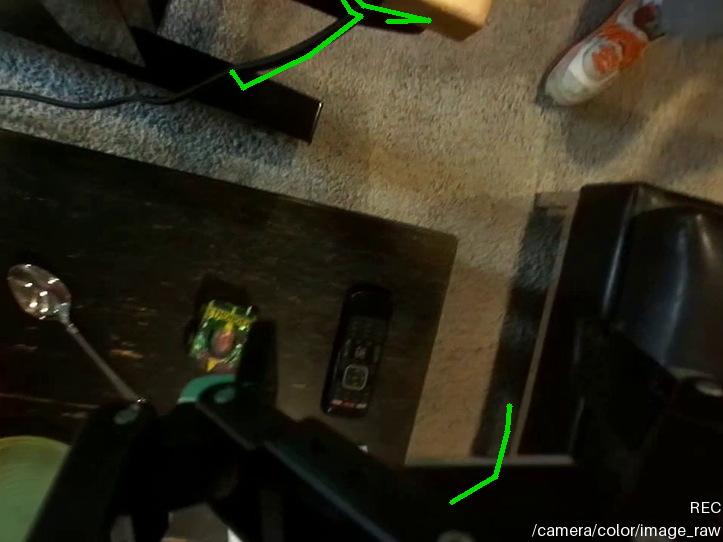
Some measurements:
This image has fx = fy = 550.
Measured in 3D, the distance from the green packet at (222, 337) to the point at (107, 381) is 0.132 metres.
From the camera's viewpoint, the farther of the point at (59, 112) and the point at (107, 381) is the point at (59, 112).
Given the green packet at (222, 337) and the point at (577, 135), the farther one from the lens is the point at (577, 135).
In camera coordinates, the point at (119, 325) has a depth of 0.580 metres.
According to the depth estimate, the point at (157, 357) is 0.594 metres from the camera.
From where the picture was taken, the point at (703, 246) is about 0.769 metres away.
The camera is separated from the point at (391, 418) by 0.674 metres.
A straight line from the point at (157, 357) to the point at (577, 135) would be 0.950 metres long.
